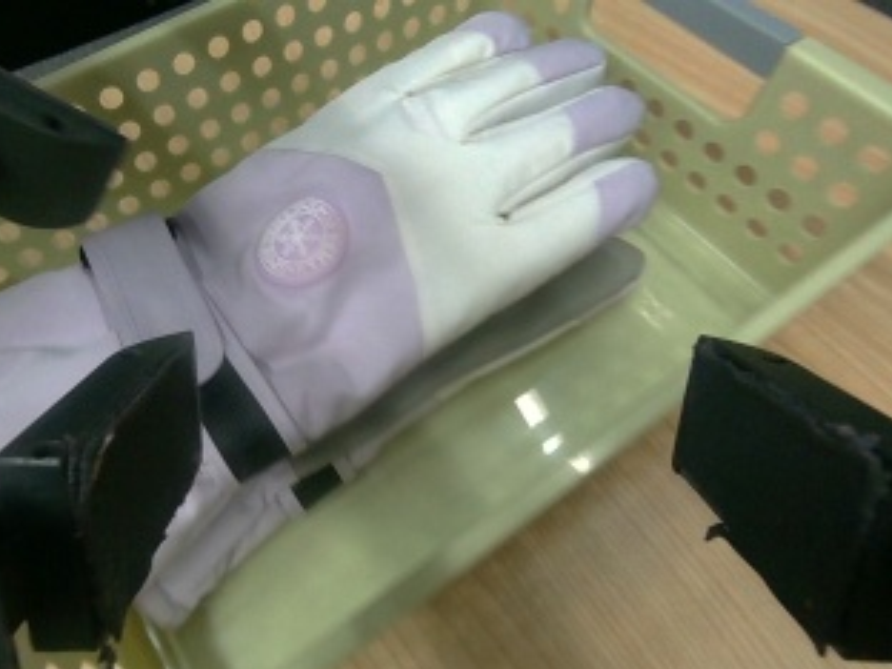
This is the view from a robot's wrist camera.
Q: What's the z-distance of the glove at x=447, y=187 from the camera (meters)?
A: 0.191 m
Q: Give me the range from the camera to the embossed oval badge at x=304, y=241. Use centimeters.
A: 18.7 cm
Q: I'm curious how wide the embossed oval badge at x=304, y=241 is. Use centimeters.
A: 2.8 cm
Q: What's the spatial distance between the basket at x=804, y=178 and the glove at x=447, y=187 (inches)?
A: 5.0 in
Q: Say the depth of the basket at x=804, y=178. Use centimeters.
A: 21.3 cm
